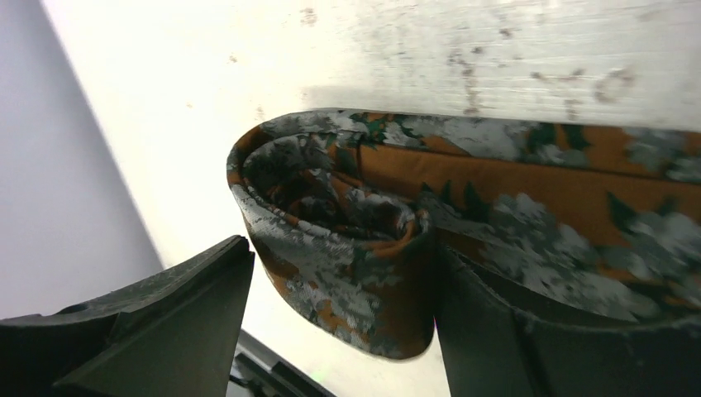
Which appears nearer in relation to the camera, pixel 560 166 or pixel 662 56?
pixel 662 56

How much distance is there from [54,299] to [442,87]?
0.531m

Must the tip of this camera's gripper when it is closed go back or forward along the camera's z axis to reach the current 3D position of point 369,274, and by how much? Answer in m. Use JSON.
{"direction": "back", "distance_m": 0.043}

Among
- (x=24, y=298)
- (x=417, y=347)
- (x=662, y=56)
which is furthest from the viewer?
(x=24, y=298)

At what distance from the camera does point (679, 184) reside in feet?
0.289

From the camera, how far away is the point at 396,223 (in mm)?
130

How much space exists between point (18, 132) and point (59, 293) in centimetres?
19.7

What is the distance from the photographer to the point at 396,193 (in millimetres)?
143

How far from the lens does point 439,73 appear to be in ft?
0.400

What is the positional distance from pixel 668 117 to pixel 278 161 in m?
0.130

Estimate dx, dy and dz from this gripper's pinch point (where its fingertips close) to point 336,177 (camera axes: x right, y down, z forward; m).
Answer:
(0.000, -0.028, 0.002)

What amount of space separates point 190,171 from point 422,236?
0.241m

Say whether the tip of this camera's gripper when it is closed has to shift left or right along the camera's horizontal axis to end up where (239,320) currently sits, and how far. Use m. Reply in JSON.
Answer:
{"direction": "left", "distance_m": 0.035}

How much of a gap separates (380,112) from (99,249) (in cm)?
47.8

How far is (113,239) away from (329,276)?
1.553 ft

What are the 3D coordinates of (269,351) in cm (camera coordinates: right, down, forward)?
(-8.6, 16.1, 38.6)

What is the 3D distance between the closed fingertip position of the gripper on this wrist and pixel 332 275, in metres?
0.036

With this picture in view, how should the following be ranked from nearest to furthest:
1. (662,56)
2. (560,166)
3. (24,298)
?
(662,56), (560,166), (24,298)

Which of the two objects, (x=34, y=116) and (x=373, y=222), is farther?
(x=34, y=116)

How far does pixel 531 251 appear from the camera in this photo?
0.118 metres

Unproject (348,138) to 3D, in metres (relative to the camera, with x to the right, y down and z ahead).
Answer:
(0.000, -0.026, 0.147)

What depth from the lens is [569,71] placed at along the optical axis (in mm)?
98

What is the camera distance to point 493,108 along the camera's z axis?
116mm

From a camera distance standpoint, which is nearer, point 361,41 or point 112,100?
point 361,41

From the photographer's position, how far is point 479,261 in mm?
138

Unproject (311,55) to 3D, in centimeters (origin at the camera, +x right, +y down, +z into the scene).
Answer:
(-1.6, -6.4, 15.5)

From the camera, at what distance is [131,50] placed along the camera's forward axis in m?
0.265
